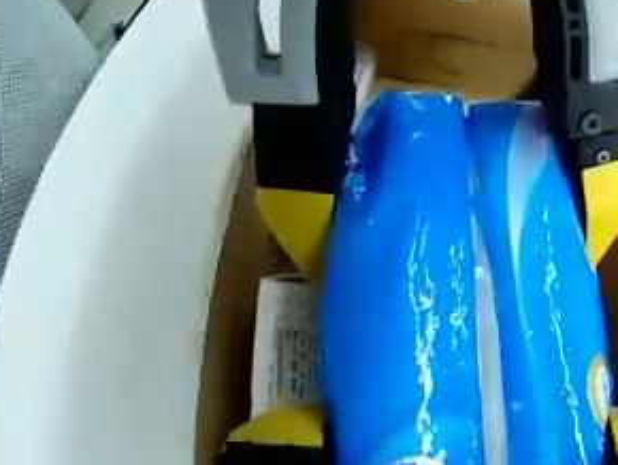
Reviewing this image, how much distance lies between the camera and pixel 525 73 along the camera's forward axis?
0.798ft

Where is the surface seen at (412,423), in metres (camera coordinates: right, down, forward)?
(0.017, 0.035, 0.076)

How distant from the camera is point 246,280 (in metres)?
0.163

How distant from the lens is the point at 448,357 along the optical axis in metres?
0.081

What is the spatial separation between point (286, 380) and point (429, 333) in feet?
0.251

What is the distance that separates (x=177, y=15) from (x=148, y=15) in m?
0.028

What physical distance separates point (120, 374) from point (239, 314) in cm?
10.4

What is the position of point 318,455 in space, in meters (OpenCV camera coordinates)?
(-0.001, 0.044, 0.083)

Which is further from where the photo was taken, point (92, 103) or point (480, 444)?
point (92, 103)

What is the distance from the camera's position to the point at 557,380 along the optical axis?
0.249 feet

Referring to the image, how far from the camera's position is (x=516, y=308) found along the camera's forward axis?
0.277 ft

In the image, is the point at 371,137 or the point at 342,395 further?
the point at 371,137

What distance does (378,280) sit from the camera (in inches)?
3.65

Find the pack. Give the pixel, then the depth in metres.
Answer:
[459,372], 0.079 metres

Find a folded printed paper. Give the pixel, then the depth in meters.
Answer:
(286, 342), 0.152 meters

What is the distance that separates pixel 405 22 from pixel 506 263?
18.9 centimetres

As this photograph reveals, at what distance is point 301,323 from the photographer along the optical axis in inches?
6.08

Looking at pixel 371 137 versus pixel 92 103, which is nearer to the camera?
pixel 371 137

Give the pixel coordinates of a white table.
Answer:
(86, 353)

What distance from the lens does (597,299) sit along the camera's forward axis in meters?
0.084
